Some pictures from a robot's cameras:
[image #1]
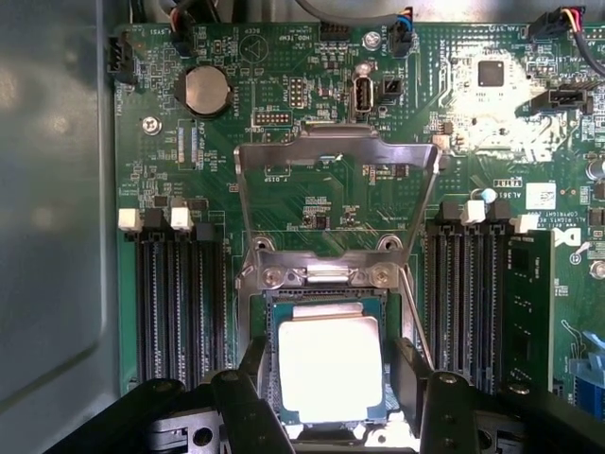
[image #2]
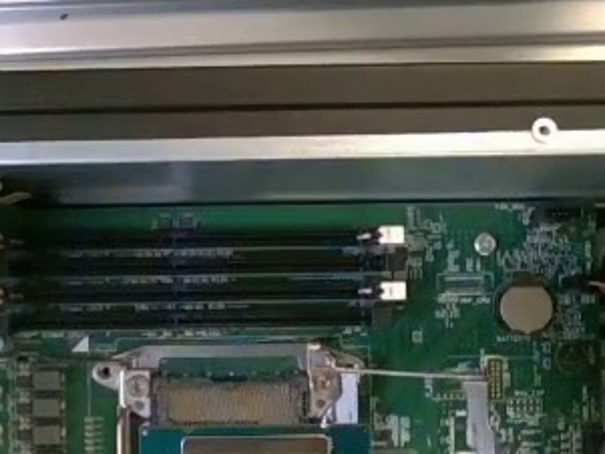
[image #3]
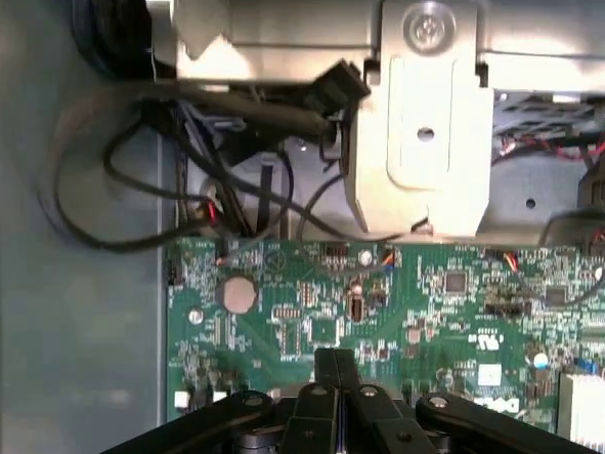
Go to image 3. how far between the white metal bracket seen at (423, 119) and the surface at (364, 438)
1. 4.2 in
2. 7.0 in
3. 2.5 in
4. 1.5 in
1
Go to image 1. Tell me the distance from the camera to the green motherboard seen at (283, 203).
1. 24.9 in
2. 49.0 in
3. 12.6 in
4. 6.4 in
4
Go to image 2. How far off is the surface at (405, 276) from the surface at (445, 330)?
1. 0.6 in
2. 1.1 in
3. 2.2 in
2
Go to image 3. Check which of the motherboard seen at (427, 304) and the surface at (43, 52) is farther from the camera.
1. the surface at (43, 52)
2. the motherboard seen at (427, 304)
2
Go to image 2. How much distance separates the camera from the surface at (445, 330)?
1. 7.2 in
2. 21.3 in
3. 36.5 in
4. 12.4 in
4
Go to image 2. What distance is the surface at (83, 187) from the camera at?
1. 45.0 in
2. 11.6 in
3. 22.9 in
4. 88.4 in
2
